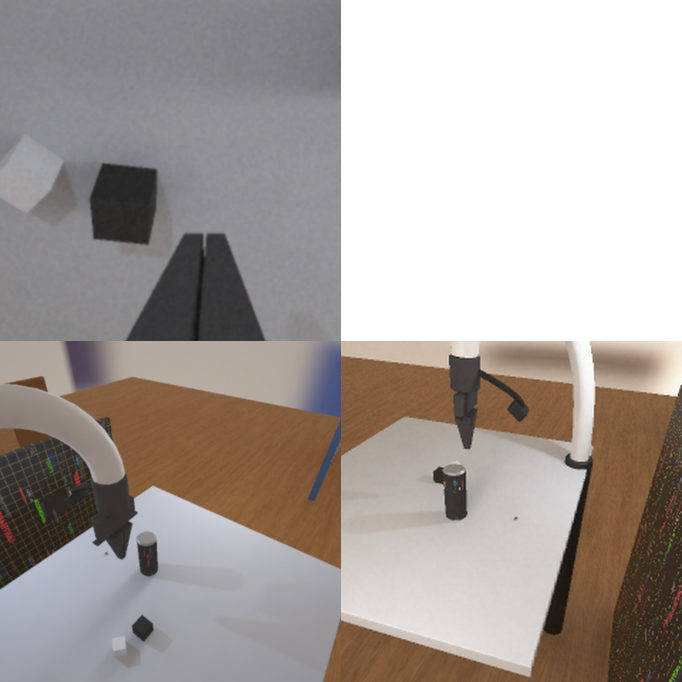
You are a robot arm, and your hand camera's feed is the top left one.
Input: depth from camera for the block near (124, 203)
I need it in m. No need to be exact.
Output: around 0.30 m
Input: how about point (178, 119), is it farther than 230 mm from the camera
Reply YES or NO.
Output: YES
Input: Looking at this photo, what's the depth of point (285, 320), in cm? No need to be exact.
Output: around 41 cm
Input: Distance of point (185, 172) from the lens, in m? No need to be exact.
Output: around 0.33 m
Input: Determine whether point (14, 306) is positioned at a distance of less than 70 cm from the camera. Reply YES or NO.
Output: YES
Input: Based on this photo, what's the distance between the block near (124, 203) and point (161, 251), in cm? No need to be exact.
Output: around 9 cm
